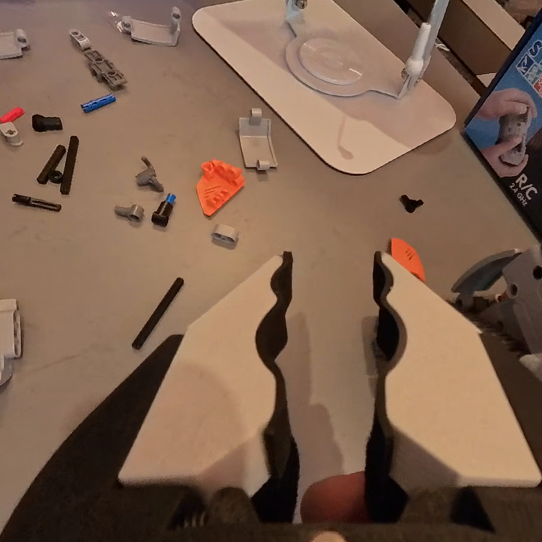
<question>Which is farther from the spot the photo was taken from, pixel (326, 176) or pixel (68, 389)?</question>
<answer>pixel (326, 176)</answer>
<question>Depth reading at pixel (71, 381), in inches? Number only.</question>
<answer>8.1</answer>
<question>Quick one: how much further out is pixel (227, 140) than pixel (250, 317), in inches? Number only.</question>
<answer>8.1</answer>
